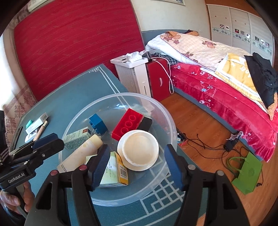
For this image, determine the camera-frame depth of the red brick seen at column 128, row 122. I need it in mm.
Roughly 187 mm.

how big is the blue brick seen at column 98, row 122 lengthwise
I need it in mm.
close to 46 mm

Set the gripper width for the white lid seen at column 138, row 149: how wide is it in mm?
Maybe 57 mm.

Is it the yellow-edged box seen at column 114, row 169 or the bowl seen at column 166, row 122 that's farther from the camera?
The bowl is the farther one.

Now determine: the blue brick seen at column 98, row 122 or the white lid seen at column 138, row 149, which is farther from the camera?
It would be the blue brick.

